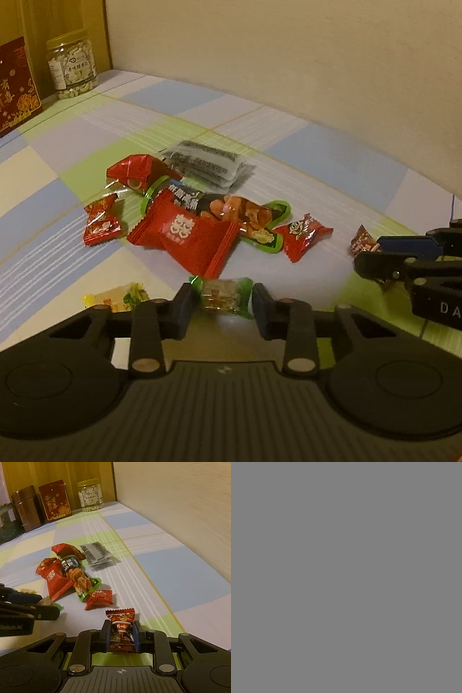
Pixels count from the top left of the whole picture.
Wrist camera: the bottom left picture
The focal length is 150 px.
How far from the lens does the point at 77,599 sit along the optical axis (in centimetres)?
21.9

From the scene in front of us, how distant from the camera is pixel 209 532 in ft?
0.730

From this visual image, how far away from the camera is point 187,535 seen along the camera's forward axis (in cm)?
29.0

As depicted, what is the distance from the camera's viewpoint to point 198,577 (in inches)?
8.70

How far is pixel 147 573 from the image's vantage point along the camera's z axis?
0.244 meters

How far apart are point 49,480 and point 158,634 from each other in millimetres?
739

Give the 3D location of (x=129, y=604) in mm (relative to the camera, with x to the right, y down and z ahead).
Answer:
(19, 35, 202)

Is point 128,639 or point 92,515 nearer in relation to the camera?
point 128,639

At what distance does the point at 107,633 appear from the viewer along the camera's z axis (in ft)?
0.327

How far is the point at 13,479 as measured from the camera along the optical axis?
472mm

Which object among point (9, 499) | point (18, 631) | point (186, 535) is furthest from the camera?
point (9, 499)

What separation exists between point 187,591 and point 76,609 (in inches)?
6.30

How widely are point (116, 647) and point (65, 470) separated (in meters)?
0.726

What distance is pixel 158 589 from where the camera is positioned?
214 mm

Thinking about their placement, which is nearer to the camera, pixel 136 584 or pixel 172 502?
pixel 136 584

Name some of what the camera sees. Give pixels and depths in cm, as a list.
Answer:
- dark red candy (121, 630): 12.9 cm

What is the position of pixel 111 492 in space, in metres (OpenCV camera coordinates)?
(-0.022, -0.416, 0.670)

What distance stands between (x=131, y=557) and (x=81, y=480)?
1.798ft
